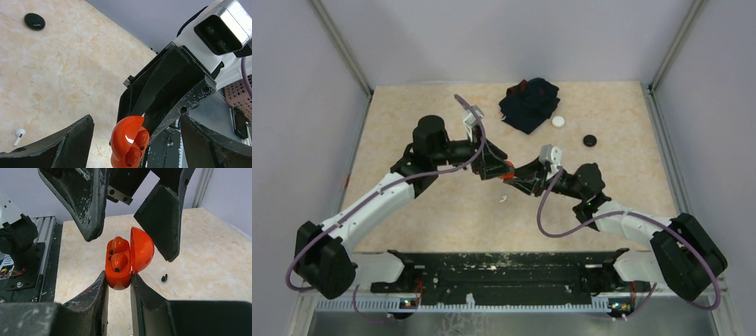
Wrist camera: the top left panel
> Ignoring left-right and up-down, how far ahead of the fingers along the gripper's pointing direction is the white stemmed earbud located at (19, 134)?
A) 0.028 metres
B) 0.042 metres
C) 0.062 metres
C
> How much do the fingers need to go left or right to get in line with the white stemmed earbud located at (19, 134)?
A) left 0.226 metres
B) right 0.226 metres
A
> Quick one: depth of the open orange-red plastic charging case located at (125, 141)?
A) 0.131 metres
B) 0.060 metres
A
